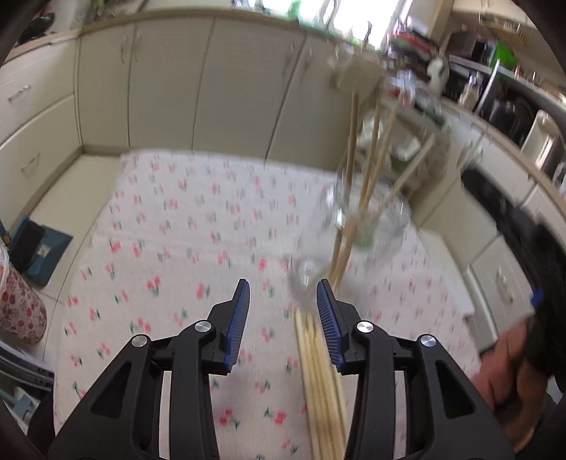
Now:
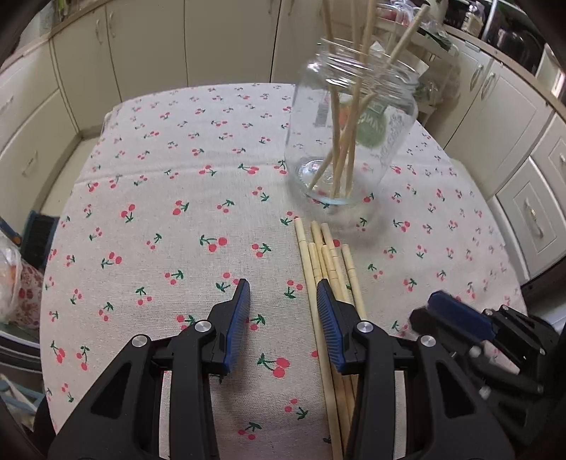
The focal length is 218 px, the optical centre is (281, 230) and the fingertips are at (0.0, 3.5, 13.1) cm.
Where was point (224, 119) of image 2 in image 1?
[237, 203]
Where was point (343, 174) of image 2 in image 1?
[335, 280]
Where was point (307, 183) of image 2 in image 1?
[306, 285]
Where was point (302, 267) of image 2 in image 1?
[299, 351]
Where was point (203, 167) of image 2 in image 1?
[220, 254]
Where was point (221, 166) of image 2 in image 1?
[235, 257]
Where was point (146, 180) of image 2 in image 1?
[170, 258]
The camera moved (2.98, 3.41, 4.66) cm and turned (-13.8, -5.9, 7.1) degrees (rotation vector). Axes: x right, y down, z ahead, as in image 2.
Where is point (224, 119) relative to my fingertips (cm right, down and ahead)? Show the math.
In image 1: (237, 203)
Lens distortion: too large to triangulate
Depth ≈ 22.5 cm
Right of the camera ≈ -6.7 cm
Down from the camera ≈ -13.0 cm
Offset = (right, down, depth) − fingertips = (-6.7, -13.0, 22.5) − (0.0, 3.5, 13.1) = (-6.7, -16.5, 9.4) cm
If I closed now, would that point be between the fingertips? no
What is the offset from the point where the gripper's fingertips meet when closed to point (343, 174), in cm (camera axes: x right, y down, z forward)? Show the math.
In image 1: (335, 280)
Lens distortion: too large to triangulate
Depth ≈ 15.9 cm
Right of the camera ≈ 4.8 cm
Down from the camera ≈ -4.2 cm
Offset = (right, down, depth) − fingertips = (4.8, -4.2, 15.9) − (0.0, 3.5, 13.1) = (4.8, -7.7, 2.8) cm
If I closed now, would that point be between the fingertips? no
